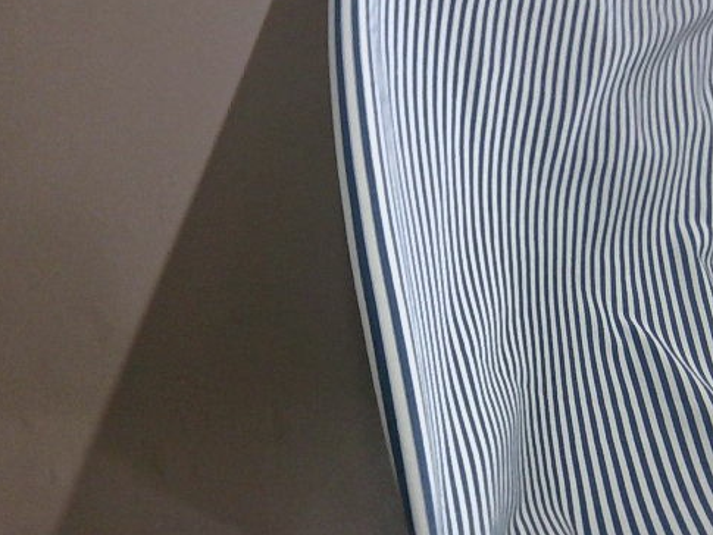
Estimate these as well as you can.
[INFO] the point at 405,382 depth: 17.9 centimetres
[INFO] the point at 231,27/the point at 27,294 closer to camera: the point at 27,294
[INFO] Euclidean distance the point at 405,382 to the point at 602,343: 14.4 centimetres
[INFO] the point at 587,190 camera depth: 30.7 centimetres
[INFO] the point at 602,343 z-depth: 28.9 centimetres
